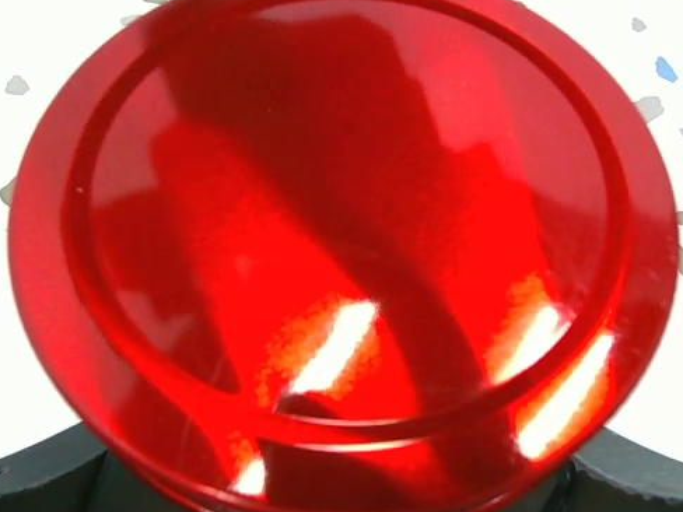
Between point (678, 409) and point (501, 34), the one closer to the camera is point (501, 34).
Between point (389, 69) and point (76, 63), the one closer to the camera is point (389, 69).
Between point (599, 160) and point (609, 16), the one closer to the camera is point (599, 160).
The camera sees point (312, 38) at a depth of 2.5 inches.
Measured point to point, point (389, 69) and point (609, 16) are 9.6 inches apart.
